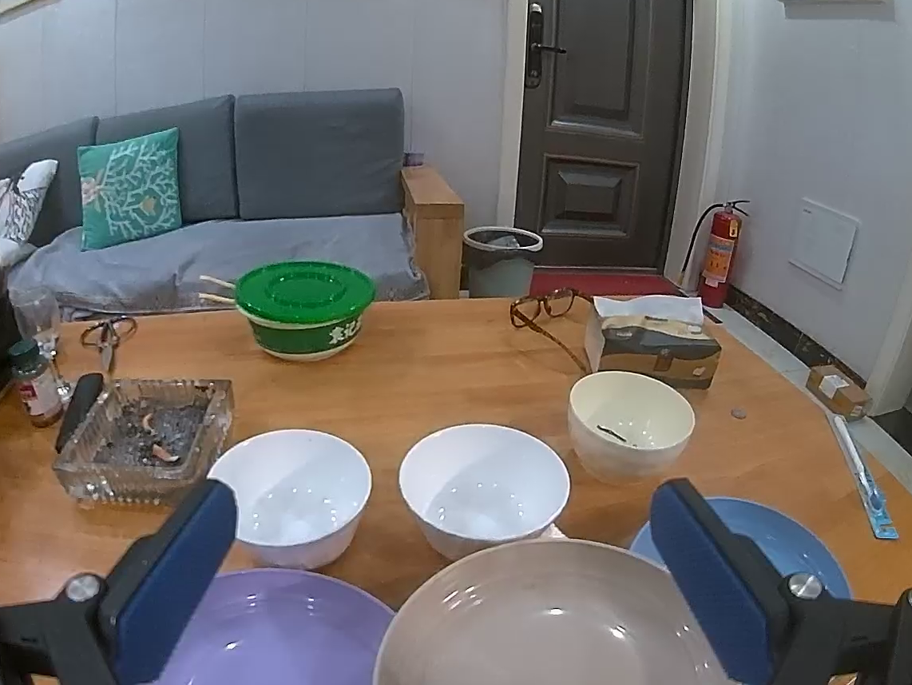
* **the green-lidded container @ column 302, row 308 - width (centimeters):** 14.3
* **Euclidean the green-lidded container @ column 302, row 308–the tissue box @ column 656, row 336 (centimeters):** 41.3
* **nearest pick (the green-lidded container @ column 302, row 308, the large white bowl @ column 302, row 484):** large white bowl
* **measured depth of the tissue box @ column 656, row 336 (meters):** 0.537
